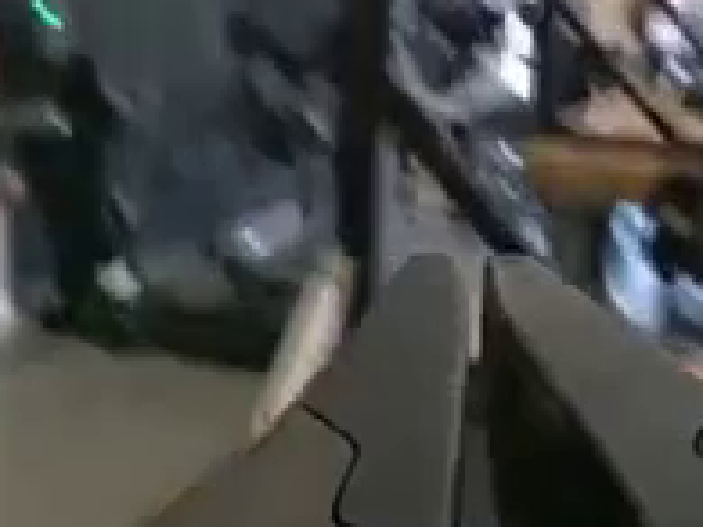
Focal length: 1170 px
Point <621, 178> to point <571, 120>, how far? In metres, please. -> That's roughly 0.26 m.
Need depth of point <416, 344> from the camera. In metres, please. -> 0.09 m, roughly.
Find the distance between point <387, 37> and the camera. In metres, please. -> The camera is 0.85 m from point <387, 37>.
Depth estimate for point <621, 178>, please. In metres, please. -> I'd say 1.97 m.
What's the distance to point <506, 312> from the camera position? In metres, please. -> Close to 0.10 m.
At what distance from the camera does point <37, 420> appear? In metres, please. -> Close to 3.03 m.
For this image, determine the depth of point <575, 424>. In metres, please. -> Close to 0.08 m.
